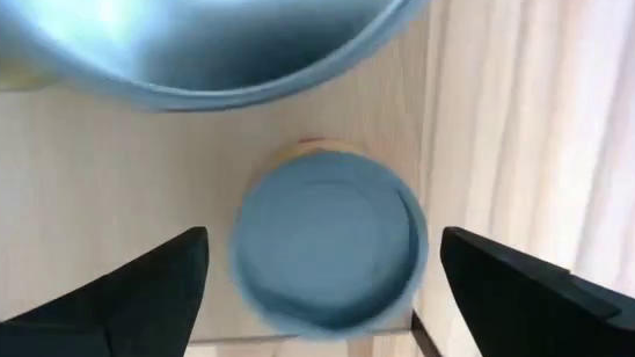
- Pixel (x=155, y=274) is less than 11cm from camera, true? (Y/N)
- Y
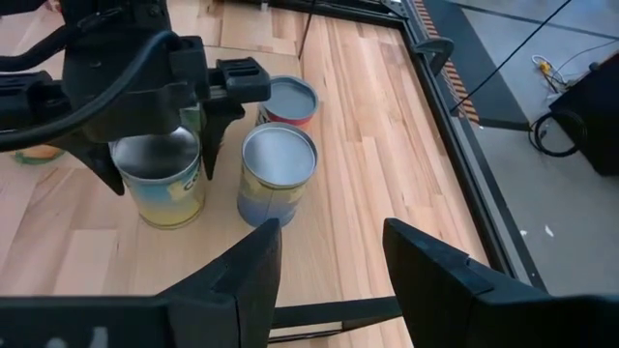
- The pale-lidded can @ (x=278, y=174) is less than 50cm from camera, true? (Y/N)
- Y
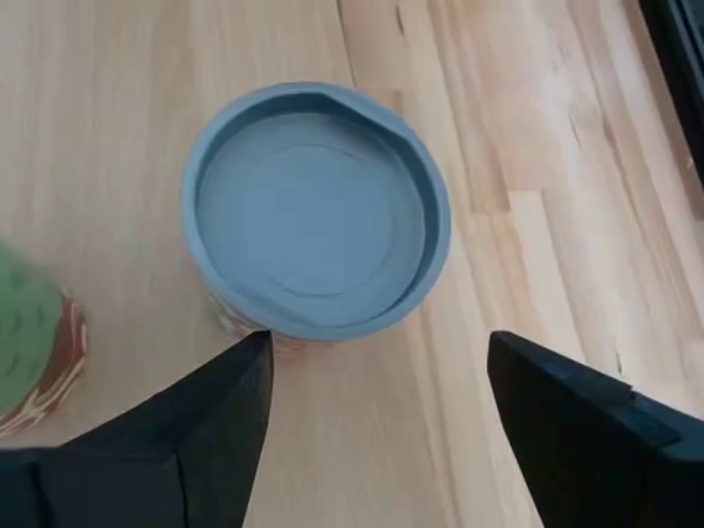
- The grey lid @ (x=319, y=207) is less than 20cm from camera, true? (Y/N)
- Y
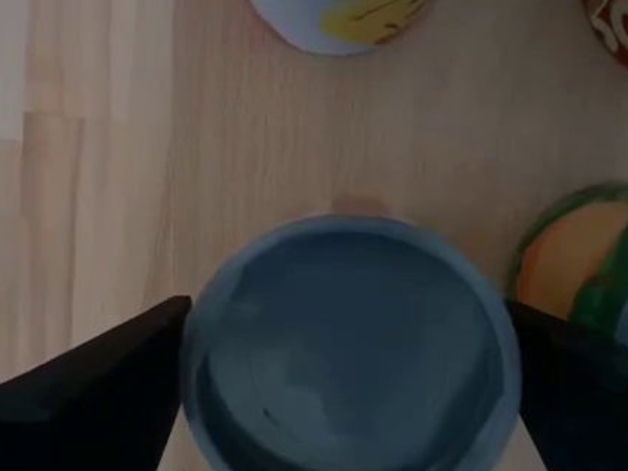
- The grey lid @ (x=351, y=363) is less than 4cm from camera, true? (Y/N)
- N
